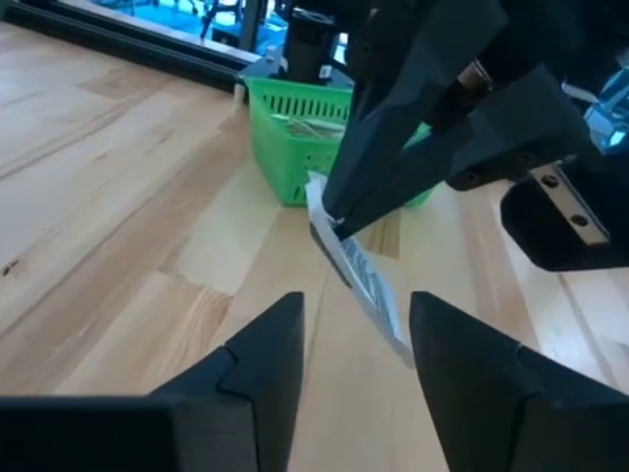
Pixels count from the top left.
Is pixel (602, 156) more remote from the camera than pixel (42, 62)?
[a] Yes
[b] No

[b] No

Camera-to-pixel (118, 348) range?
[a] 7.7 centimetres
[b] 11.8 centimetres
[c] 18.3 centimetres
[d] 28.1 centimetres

[c] 18.3 centimetres

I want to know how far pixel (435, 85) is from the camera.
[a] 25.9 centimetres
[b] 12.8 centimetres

[b] 12.8 centimetres

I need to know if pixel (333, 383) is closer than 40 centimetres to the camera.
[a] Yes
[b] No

[a] Yes

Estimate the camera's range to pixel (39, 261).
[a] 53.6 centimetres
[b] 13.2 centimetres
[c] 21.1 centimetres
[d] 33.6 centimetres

[c] 21.1 centimetres

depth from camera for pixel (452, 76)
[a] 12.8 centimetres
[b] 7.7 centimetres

[a] 12.8 centimetres

